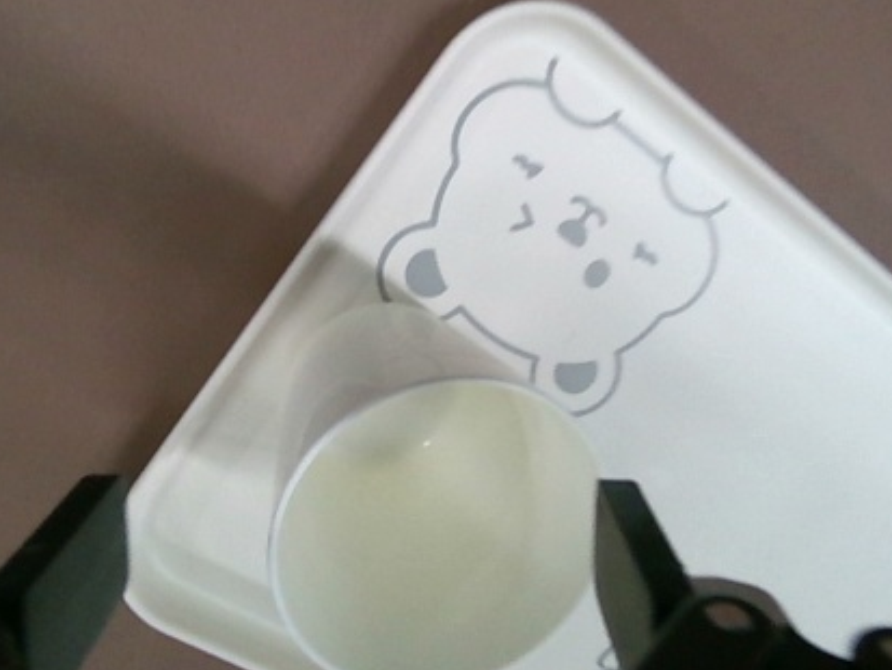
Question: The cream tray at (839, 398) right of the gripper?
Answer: Yes

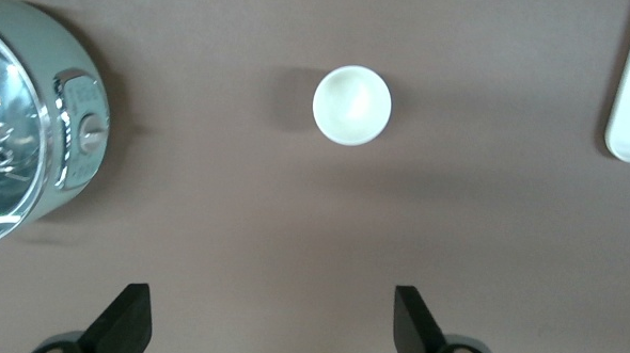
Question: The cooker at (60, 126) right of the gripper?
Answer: No

